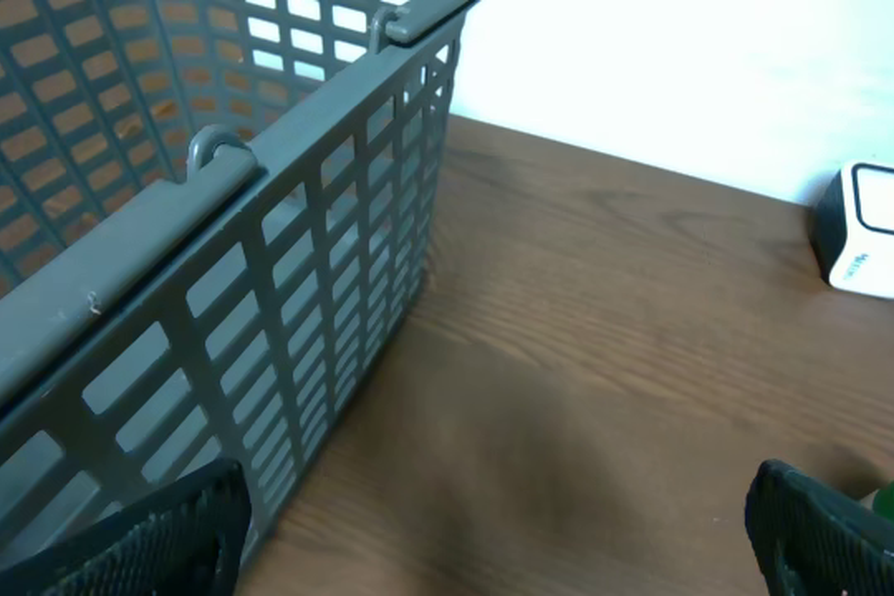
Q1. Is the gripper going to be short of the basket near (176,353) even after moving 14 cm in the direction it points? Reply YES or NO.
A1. NO.

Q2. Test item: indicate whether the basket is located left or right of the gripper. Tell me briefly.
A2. left

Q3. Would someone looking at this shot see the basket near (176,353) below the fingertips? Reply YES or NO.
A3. NO.

